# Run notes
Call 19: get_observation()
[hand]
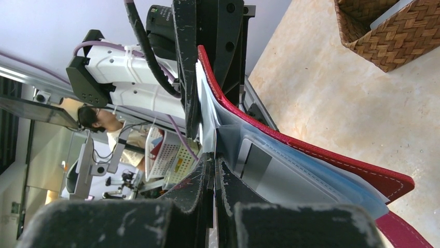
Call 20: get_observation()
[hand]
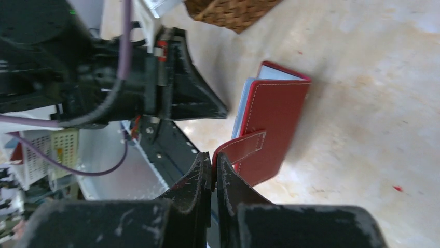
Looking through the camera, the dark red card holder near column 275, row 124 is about 20.4 cm away.
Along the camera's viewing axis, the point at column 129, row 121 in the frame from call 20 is 52.1 cm out.
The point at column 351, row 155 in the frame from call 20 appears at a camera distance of 21.7 cm.
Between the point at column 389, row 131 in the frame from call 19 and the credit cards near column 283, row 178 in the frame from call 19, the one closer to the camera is the credit cards near column 283, row 178 in the frame from call 19.
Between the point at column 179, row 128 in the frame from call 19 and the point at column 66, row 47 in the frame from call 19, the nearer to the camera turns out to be the point at column 66, row 47 in the frame from call 19.
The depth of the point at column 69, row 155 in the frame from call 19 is 372.2 cm.
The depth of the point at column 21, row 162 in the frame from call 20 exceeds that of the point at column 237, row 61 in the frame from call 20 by 41.7 cm.
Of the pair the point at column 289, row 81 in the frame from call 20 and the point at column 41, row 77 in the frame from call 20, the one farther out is the point at column 41, row 77 in the frame from call 20.
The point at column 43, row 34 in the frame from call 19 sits 64.8 cm from the camera.
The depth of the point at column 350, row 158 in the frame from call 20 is 21.7 cm.
